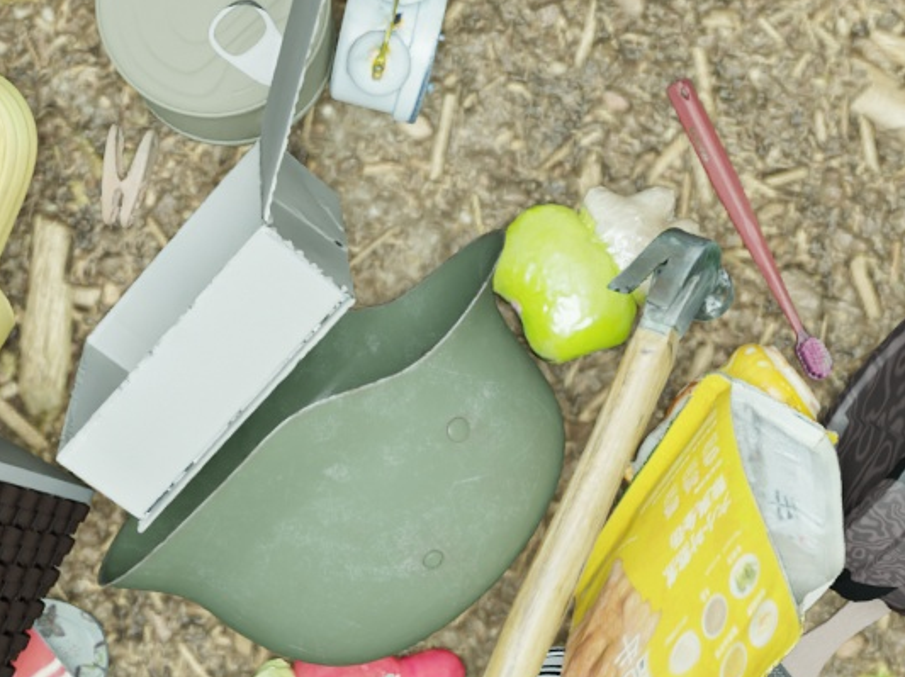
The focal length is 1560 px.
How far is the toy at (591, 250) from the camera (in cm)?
87.7
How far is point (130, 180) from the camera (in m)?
0.889
